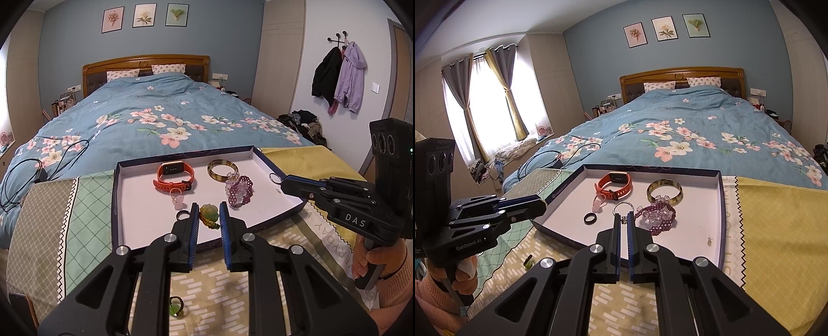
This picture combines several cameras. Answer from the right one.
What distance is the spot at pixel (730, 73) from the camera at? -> approx. 129.8 centimetres
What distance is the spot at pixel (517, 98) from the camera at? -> approx. 188.2 centimetres
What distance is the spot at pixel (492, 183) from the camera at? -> approx. 151.5 centimetres
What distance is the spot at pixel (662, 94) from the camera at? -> approx. 164.3 centimetres
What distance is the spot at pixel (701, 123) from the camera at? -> approx. 80.3 centimetres
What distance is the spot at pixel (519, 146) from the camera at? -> approx. 187.0 centimetres
